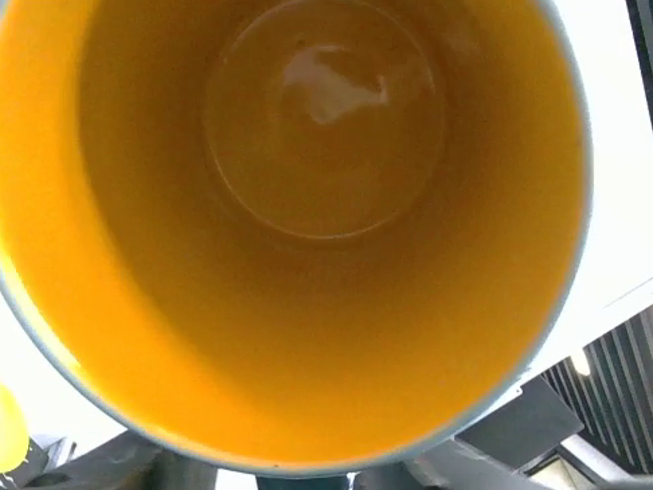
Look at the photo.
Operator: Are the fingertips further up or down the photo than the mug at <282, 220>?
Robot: In the photo, the fingertips appear further down.
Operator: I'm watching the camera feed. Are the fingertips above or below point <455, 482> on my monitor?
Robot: The fingertips appear above point <455, 482> in the image.
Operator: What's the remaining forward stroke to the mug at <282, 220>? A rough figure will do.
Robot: 0.04 m more.
